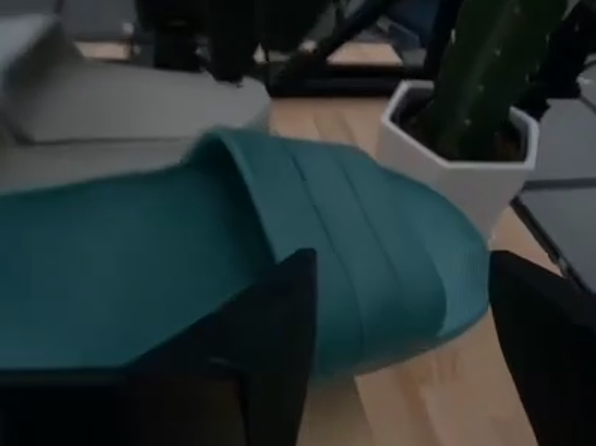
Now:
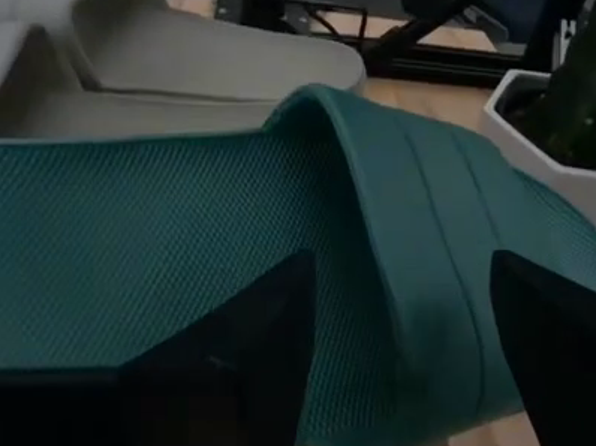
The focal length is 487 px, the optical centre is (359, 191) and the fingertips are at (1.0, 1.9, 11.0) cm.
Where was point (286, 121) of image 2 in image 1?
[197, 159]
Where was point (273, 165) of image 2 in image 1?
[190, 193]
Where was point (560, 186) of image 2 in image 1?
[448, 179]
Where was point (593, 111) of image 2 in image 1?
[470, 113]
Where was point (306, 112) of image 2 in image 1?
[212, 151]
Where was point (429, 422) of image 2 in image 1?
[326, 366]
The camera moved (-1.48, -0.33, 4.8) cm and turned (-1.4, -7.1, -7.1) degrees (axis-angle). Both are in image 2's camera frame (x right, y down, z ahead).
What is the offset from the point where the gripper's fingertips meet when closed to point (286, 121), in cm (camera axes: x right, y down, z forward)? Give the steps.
Match in image 1: (197, 159)
Lens distortion: small
Corrected for the turn = (197, 159) rotated by (1.4, 7.1, 7.1) degrees = (267, 133)
Disparity in x = 267 − 286 = -19 px
Pixels from centre = 267 − 359 = -92 px
Depth = (focal length × move right − pixels from centre × move ahead) ÷ disparity = (487 × (-1.48) − (-92) × 4.8) ÷ (-19) = (-720.76 − (-441.6)) ÷ (-19) = -279.16 ÷ (-19) = 14.7 cm
Right of the camera = (x − centre x) × depth ÷ focal length = (286 − 359) × 14.7 ÷ 487 = -2.2 cm
Down from the camera = (y − centre y) × depth ÷ focal length = (121 − 191) × 14.7 ÷ 487 = -2.1 cm
Offset = (right, down, depth) − fingertips = (-2.2, -2.1, 14.7) − (1.0, 1.9, 11.0) = (-3.2, -4.0, 3.7) cm
Between the fingers? no
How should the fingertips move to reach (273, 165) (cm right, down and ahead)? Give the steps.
Match in image 1: (190, 193)
Lens distortion: small
Corrected for the turn = (190, 193) rotated by (1.4, 7.1, 7.1) degrees = (257, 165)
Disparity in x = 257 − 273 = -16 px
Pixels from centre = 257 − 359 = -102 px
Depth = (focal length × move right − pixels from centre × move ahead) ÷ disparity = (487 × (-1.48) − (-102) × 4.8) ÷ (-16) = (-720.76 − (-489.6)) ÷ (-16) = -231.16 ÷ (-16) = 14.4 cm
Right of the camera = (x − centre x) × depth ÷ focal length = (273 − 359) × 14.4 ÷ 487 = -2.5 cm
Down from the camera = (y − centre y) × depth ÷ focal length = (165 − 191) × 14.4 ÷ 487 = -0.8 cm
Offset = (right, down, depth) − fingertips = (-2.5, -0.8, 14.4) − (1.0, 1.9, 11.0) = (-3.5, -2.7, 3.4) cm
Between the fingers? no
